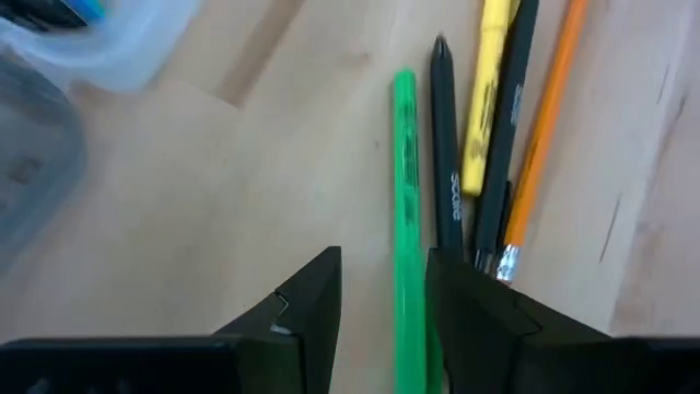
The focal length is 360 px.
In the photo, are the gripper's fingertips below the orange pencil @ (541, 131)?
yep
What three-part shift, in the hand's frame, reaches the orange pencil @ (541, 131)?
7.6cm right; 3.0cm up; 6.6cm forward
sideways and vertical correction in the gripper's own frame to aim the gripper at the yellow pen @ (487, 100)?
4.8cm right; 4.4cm up
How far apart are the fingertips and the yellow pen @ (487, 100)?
9.0cm
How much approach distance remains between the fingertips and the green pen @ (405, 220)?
2.9cm
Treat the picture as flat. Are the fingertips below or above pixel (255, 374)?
above
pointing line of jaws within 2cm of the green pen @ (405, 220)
yep
